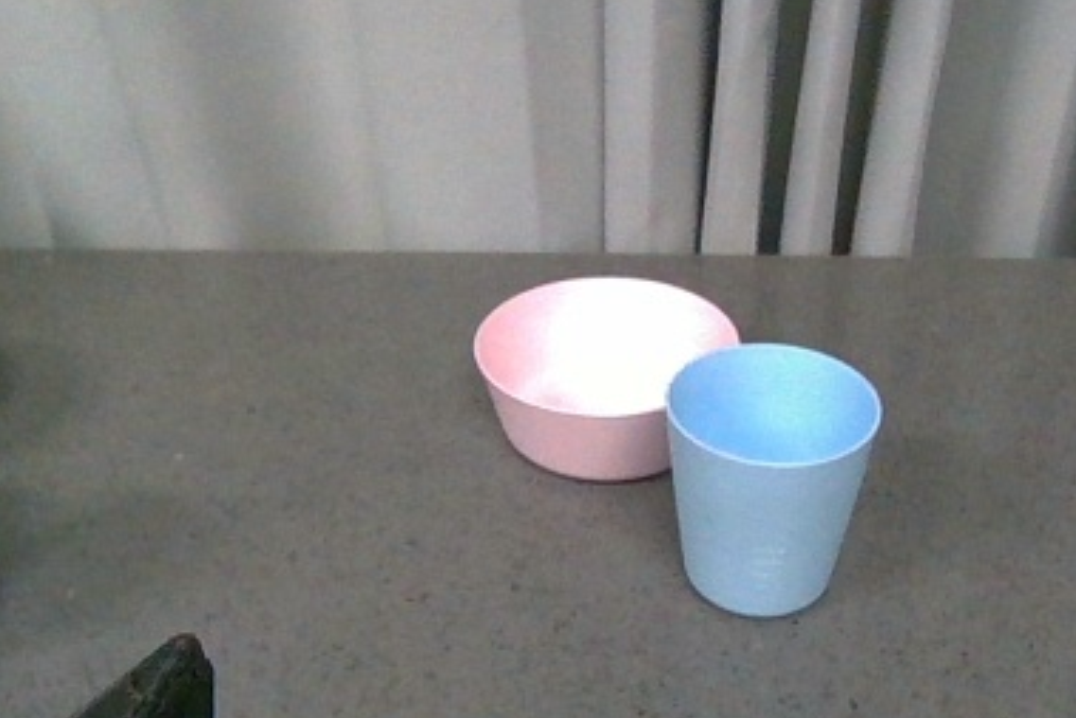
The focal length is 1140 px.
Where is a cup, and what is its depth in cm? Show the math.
Position in the image: (773, 424)
Opposite edges: (713, 603), (793, 348)
Size in the image = √((793 - 713)² + (603 - 348)²) = 267 px
Real size ≈ 10.1 cm
Distance from the camera = focal length × real size / size in the image = 1140 × 10.1 / 267 = 43.1 cm
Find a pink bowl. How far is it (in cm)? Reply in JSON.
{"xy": [577, 359], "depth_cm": 56.1}
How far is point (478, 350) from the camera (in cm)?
50.4
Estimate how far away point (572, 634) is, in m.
0.418
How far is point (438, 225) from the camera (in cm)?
69.6
